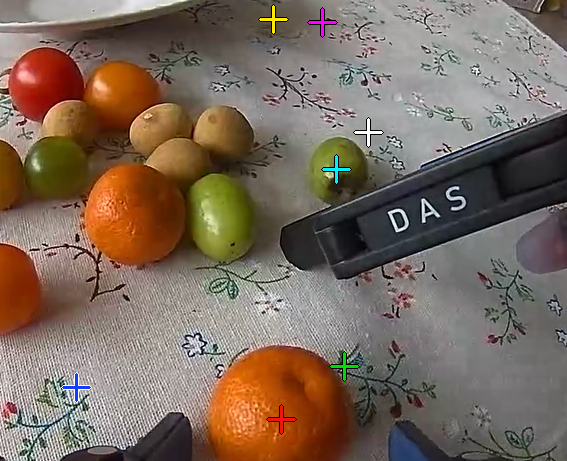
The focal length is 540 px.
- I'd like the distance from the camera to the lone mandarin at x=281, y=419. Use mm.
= 126
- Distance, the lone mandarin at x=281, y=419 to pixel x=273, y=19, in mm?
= 300
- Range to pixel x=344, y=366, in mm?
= 180
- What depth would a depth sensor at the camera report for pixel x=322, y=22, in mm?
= 370
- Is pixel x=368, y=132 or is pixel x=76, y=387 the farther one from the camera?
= pixel x=368, y=132
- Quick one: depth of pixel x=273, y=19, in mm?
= 356
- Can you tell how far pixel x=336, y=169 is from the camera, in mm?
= 228
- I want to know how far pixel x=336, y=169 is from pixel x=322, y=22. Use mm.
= 190
